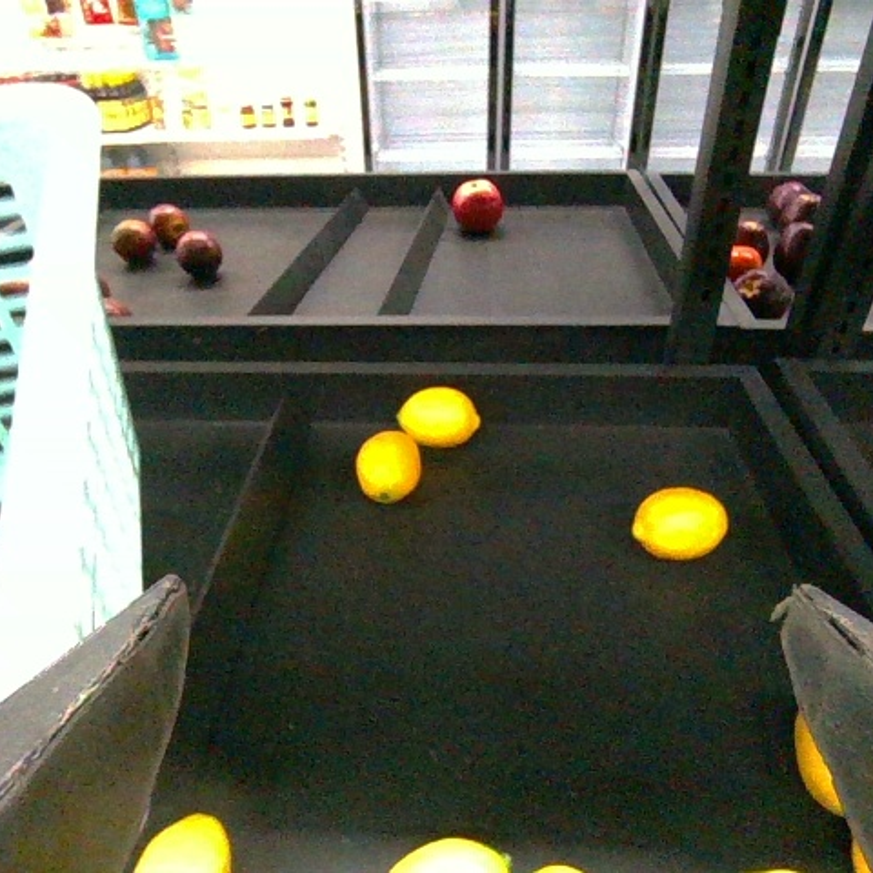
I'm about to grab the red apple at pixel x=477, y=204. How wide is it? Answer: approximately 10.0 centimetres
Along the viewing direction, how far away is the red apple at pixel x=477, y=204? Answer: approximately 136.5 centimetres
